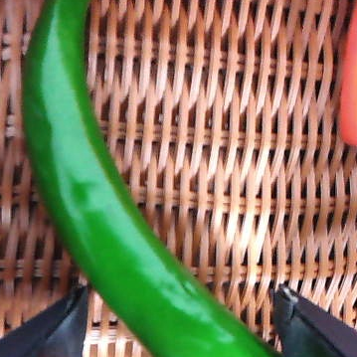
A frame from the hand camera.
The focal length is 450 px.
| fingertips to the pepper at (125, 260) | 1.5 cm to the left, 1.8 cm up and 1.0 cm back |
